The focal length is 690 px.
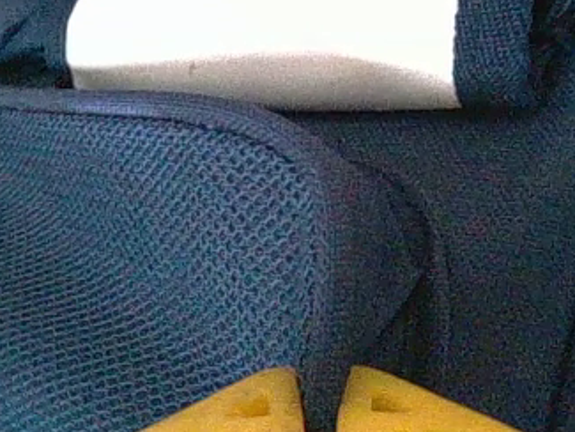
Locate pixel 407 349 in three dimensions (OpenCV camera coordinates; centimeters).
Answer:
(1.9, 2.1, 11.2)

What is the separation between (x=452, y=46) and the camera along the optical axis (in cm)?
11.3

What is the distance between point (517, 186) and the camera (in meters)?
0.118

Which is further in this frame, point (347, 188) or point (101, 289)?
point (101, 289)

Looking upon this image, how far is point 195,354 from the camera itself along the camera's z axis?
108 millimetres

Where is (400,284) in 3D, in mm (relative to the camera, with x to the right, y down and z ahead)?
(17, 10, 108)

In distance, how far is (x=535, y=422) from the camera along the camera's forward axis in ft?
0.365

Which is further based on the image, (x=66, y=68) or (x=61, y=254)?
(x=66, y=68)

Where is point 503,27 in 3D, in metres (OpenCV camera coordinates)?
(0.035, -0.031, 0.109)

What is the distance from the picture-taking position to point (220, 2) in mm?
144

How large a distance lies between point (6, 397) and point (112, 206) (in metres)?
0.040

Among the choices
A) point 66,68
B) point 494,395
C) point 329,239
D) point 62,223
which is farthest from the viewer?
point 66,68

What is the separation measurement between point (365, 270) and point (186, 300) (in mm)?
30

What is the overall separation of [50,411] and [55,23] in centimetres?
10.3

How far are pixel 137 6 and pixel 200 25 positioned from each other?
0.076ft

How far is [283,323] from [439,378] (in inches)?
1.17

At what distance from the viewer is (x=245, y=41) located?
138mm

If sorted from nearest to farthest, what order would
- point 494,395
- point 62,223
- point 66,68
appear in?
point 494,395 → point 62,223 → point 66,68

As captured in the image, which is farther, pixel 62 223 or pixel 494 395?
pixel 62 223

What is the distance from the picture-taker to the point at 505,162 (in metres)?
0.120

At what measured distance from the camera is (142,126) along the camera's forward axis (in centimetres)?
12.1

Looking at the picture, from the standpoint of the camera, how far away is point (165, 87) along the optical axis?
0.154m

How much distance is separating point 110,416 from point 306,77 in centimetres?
6.9
